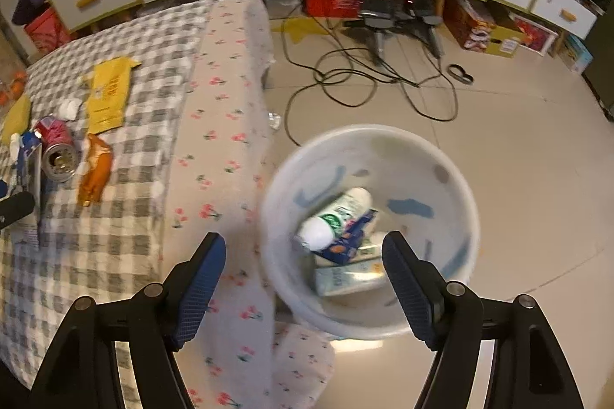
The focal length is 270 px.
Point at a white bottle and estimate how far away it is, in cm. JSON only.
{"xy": [320, 229], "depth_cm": 28.0}
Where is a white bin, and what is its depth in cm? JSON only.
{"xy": [422, 195], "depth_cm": 27.0}
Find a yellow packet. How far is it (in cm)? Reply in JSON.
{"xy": [105, 105], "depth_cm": 24.1}
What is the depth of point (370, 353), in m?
0.388
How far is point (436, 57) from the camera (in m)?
0.726
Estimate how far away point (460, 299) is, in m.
0.064
